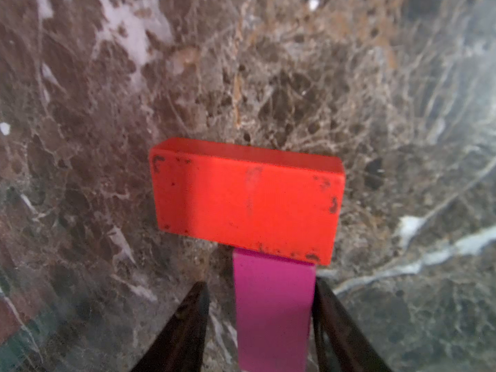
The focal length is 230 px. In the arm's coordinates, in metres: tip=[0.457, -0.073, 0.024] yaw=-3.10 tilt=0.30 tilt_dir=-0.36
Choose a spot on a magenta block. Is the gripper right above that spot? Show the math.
Magenta block: pixel (274, 312)
Spot straight below the gripper: (259, 293)
Gap right in the image ≈ 0.009 m
Gap up in the image ≈ 0.004 m
Image right, in the arm's axes = (cos(yaw), sin(yaw)) = (cos(-3.10), sin(-3.10)) = (-0.999, -0.042)
Image up, in the arm's axes = (-sin(yaw), cos(yaw)) = (0.042, -0.999)
Move = gap right · image right + gap up · image up = 0.009 · (-0.999, -0.042) + 0.004 · (0.042, -0.999) = (-0.009, -0.004) m
Goal = tip + move = (0.457, -0.073) + (-0.009, -0.004) = (0.448, -0.077) m
Length of the move = √((-0.009)² + (-0.004)²) = 0.010 m
Lined up (within 0.02 m)? 0.010 < 0.02, so yes
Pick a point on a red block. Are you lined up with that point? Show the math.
Red block: pixel (245, 202)
Spot straight below the gripper: (259, 293)
Gap right in the image ≈ -0.002 m
Gap up in the image ≈ 0.044 m
Image right, in the arm's axes = (cos(yaw), sin(yaw)) = (cos(-3.10), sin(-3.10)) = (-0.999, -0.042)
Image up, in the arm's axes = (-sin(yaw), cos(yaw)) = (0.042, -0.999)
Move = gap right · image right + gap up · image up = -0.002 · (-0.999, -0.042) + 0.044 · (0.042, -0.999) = (0.004, -0.044) m
Goal = tip + move = (0.457, -0.073) + (0.004, -0.044) = (0.461, -0.117) m
Length of the move = √(0.004² + (-0.044)²) = 0.044 m
Lined up (within 0.02 m)? 0.044 ≥ 0.02, so no
